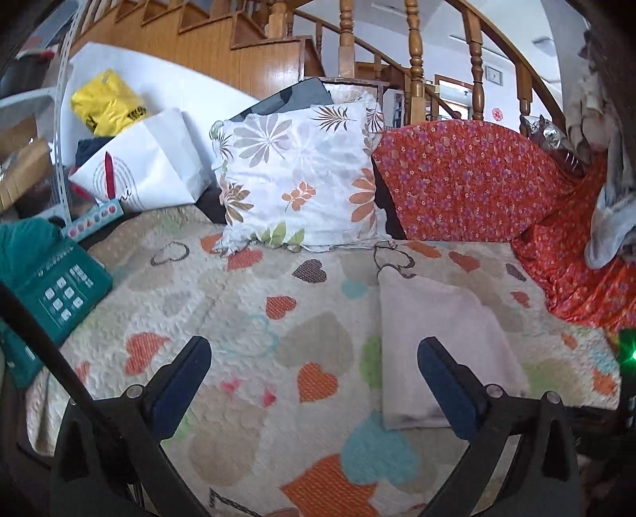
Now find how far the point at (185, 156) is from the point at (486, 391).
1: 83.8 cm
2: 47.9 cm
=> 1
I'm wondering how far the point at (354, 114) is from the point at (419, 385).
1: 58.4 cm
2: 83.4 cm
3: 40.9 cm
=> 1
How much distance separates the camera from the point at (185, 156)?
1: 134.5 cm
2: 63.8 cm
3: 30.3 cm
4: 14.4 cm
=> 2
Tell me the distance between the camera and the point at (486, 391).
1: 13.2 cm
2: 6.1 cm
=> 2
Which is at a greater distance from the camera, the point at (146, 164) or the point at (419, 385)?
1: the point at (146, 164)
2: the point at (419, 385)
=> 1
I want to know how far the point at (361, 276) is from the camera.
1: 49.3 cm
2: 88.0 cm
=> 1
